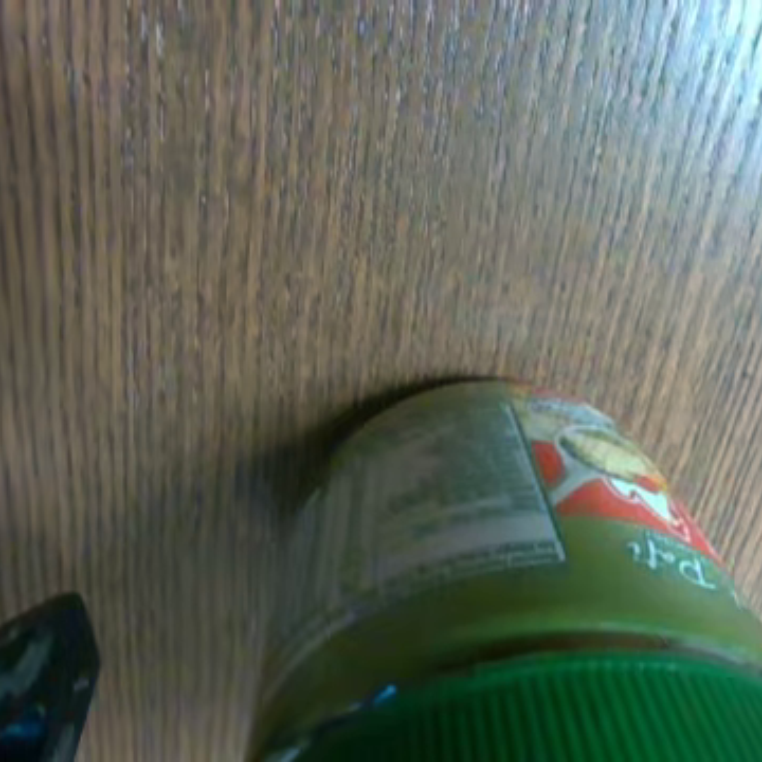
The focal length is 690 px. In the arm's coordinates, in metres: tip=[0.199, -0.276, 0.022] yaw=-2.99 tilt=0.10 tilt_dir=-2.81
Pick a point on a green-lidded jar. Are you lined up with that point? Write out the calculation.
Green-lidded jar: at (506, 593)
Spot straight below the gripper: (440, 499)
Error right in the image ~ 0.003 m
Error up in the image ~ 0.026 m (as if seen from straight overhead; perspective puts the point's pixel below the landing spot)
Image right, in the arm's axes = (cos(yaw), sin(yaw)) = (cos(-2.99), sin(-2.99)) = (-0.989, -0.151)
Image up, in the arm's axes = (-sin(yaw), cos(yaw)) = (0.151, -0.989)
Move = error right * image right + error up * image up = 0.003 * (-0.989, -0.151) + 0.026 * (0.151, -0.989) = (0.001, -0.026) m
New position = tip + move = (0.199, -0.276) + (0.001, -0.026) = (0.200, -0.302) m
Distance to move = sqrt(0.001**2 + (-0.026)**2) = 0.026 m
Lined up (within 0.02 m)? 0.026 >= 0.02, so no
